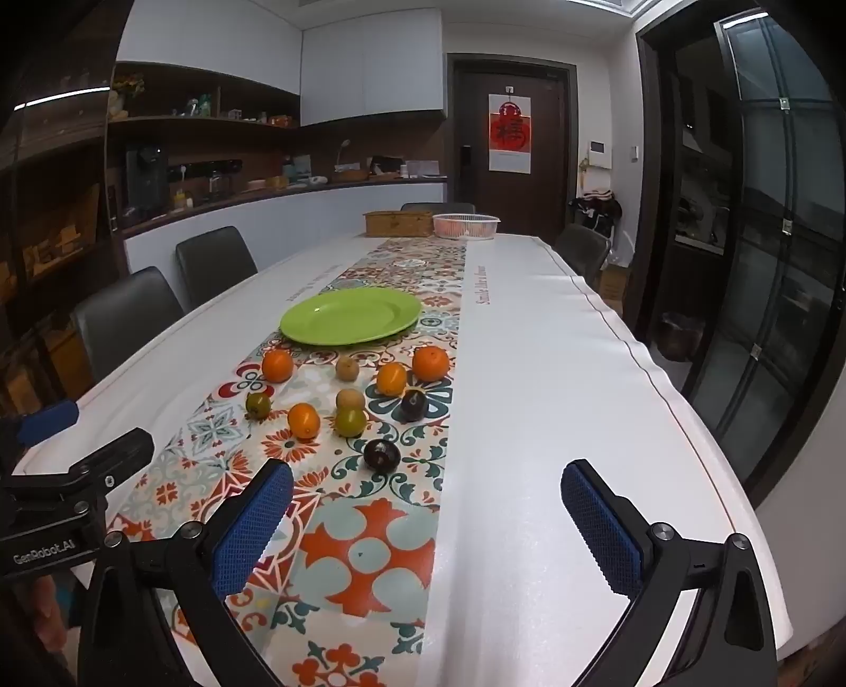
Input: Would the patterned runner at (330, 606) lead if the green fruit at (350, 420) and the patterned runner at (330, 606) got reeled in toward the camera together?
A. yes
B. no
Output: A. yes
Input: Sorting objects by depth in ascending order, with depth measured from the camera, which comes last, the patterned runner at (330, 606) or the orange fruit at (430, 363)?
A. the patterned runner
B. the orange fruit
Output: B. the orange fruit
